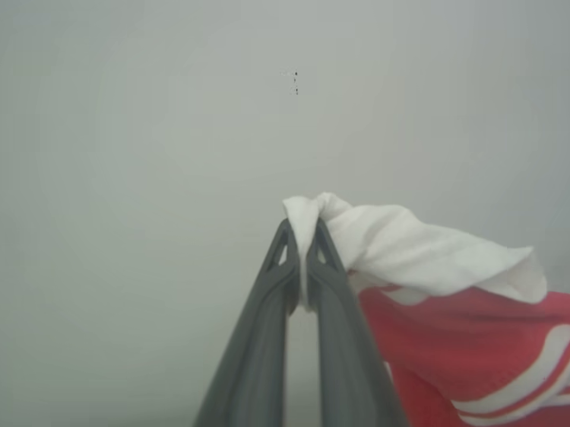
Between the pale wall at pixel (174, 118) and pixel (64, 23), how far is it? 20.6 centimeters
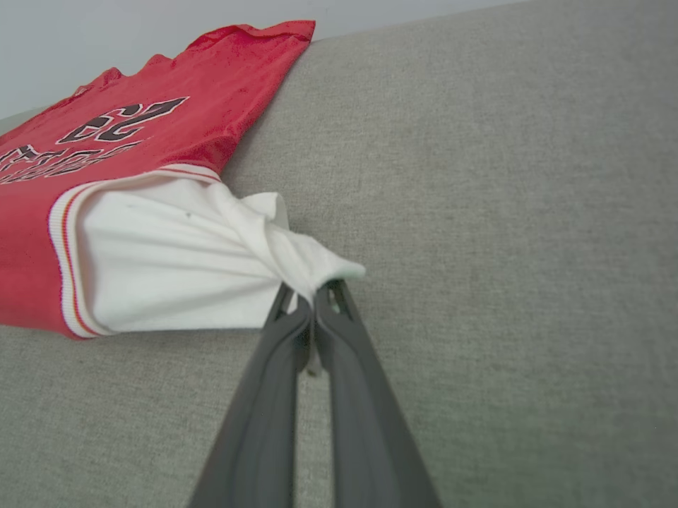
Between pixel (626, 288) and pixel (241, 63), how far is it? 34.1 centimeters
